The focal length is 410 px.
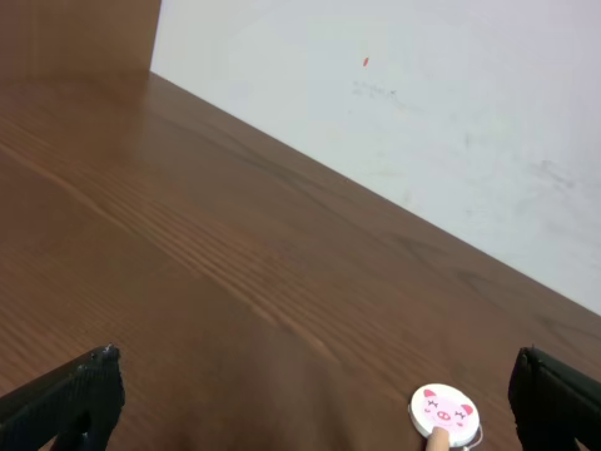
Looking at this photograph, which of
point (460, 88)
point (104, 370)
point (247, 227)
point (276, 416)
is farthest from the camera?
point (460, 88)

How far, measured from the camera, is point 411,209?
0.629 metres

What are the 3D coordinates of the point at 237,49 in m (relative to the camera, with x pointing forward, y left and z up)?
(0.649, 0.100, 0.280)

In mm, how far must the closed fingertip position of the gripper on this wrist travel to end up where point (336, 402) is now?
231

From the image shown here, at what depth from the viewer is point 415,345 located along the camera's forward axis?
1.259 ft

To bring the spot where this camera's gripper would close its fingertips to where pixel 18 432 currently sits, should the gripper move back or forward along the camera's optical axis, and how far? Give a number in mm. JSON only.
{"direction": "back", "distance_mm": 30}

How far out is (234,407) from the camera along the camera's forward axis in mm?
272

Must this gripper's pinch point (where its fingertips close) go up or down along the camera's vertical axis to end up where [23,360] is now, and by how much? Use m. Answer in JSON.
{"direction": "down", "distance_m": 0.049}

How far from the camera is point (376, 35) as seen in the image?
0.556m

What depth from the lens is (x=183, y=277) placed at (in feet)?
1.160

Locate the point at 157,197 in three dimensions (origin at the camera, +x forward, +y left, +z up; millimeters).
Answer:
(436, 152, 30)

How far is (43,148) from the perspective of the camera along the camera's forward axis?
437mm

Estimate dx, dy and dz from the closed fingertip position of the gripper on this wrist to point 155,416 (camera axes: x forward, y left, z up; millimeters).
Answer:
(156, 90, -84)

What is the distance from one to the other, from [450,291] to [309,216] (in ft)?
0.633

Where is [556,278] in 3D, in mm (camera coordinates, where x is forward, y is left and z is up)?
(575, -371, -77)

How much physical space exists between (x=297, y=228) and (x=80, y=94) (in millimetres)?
364

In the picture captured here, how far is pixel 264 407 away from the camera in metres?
0.280

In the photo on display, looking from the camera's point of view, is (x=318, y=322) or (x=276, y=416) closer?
(x=276, y=416)

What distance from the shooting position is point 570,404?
0.071 m

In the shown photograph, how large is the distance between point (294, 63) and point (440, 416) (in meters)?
0.516

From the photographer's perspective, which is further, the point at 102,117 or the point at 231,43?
the point at 231,43

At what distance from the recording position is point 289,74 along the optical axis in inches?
24.75

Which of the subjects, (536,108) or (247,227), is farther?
(536,108)

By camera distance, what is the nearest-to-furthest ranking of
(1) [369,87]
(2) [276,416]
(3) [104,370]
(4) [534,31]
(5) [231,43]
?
1. (3) [104,370]
2. (2) [276,416]
3. (4) [534,31]
4. (1) [369,87]
5. (5) [231,43]

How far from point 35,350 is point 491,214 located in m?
0.556

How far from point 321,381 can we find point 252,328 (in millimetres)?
69

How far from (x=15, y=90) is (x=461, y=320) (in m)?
0.606
